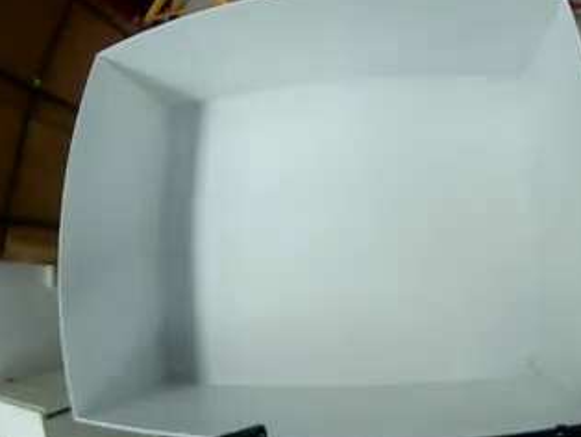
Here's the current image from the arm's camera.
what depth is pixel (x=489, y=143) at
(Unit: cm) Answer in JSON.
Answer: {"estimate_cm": 33}
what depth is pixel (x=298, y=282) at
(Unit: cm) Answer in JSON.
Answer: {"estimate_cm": 35}
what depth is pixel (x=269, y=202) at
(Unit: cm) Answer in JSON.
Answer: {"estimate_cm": 37}
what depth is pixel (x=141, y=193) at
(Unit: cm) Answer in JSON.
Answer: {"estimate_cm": 37}
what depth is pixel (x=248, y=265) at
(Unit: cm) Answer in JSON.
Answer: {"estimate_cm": 37}
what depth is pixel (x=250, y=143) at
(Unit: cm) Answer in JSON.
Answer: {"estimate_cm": 39}
